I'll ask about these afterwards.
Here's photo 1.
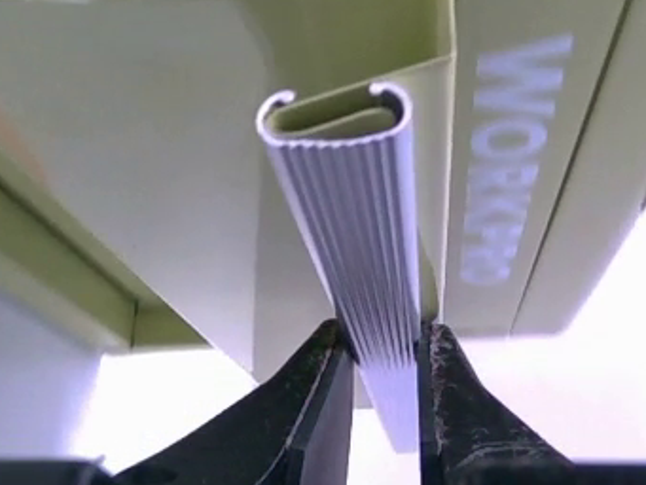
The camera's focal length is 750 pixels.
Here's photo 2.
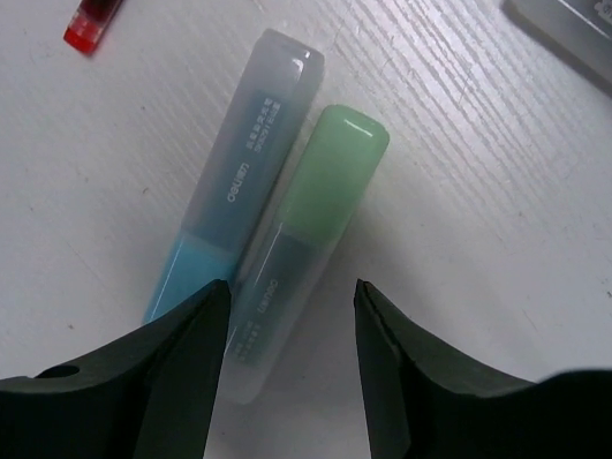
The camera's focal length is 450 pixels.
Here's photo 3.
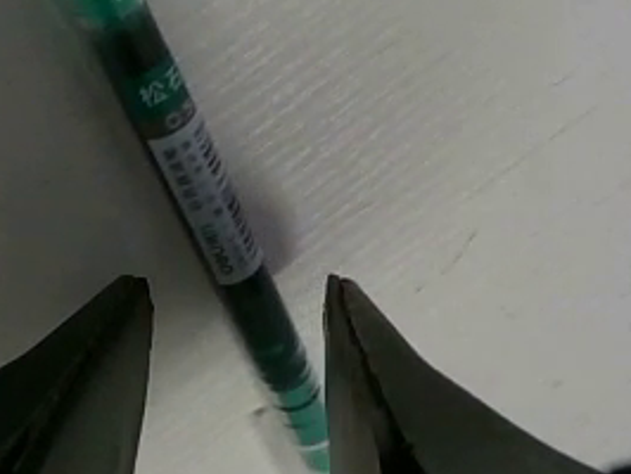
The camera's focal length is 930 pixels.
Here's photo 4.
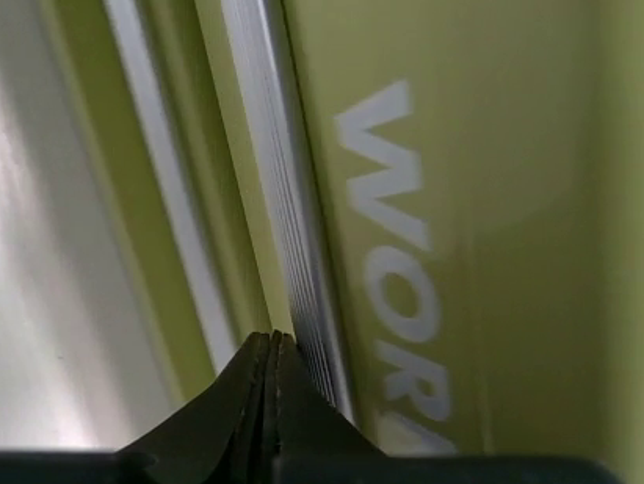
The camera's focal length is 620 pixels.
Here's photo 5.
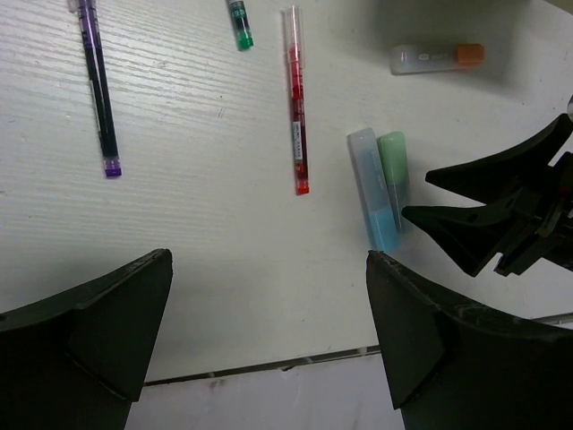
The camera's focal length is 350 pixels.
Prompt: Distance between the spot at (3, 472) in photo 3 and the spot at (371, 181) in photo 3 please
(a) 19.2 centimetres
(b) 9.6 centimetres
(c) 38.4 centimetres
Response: (b) 9.6 centimetres

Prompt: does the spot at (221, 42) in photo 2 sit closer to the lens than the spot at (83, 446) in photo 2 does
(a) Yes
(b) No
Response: (b) No

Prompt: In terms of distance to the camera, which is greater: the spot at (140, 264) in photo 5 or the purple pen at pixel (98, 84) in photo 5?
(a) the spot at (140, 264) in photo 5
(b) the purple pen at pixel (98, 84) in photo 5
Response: (b) the purple pen at pixel (98, 84) in photo 5

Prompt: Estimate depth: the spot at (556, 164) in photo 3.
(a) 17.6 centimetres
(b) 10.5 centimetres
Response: (a) 17.6 centimetres

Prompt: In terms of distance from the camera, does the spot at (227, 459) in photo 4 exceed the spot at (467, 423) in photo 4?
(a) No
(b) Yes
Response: (a) No

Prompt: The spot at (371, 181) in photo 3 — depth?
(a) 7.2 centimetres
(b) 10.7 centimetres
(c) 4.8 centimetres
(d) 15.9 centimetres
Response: (d) 15.9 centimetres

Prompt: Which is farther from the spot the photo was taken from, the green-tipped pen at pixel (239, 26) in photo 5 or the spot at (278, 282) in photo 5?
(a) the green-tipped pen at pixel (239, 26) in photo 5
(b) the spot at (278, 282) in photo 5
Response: (b) the spot at (278, 282) in photo 5

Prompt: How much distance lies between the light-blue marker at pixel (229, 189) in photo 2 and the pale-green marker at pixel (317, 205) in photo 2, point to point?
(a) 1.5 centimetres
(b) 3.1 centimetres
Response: (b) 3.1 centimetres

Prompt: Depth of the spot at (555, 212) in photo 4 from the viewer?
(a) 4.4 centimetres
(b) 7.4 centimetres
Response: (b) 7.4 centimetres

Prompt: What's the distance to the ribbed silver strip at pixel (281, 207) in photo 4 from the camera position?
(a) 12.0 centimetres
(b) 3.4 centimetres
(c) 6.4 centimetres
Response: (a) 12.0 centimetres

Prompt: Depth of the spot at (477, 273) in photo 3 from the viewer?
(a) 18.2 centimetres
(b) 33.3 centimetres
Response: (a) 18.2 centimetres

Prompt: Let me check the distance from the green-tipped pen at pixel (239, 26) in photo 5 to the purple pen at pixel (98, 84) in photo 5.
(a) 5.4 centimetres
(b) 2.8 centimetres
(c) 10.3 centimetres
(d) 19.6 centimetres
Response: (c) 10.3 centimetres

